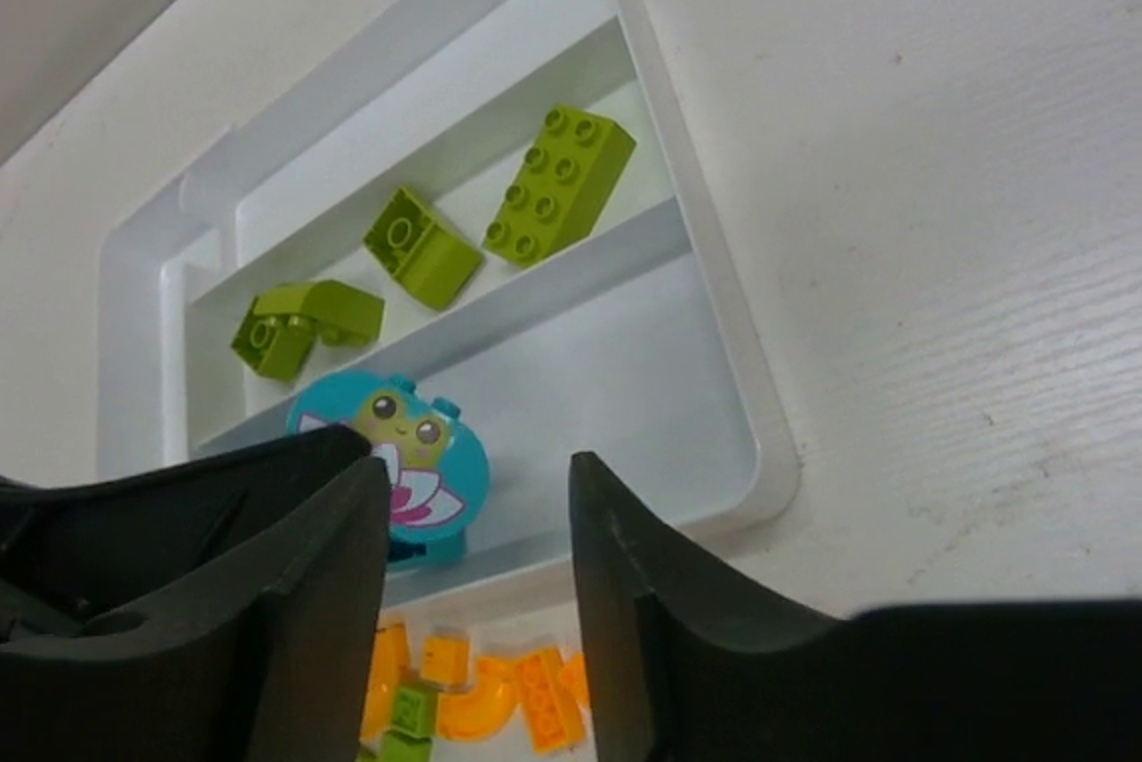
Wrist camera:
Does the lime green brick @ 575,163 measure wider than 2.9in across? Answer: no
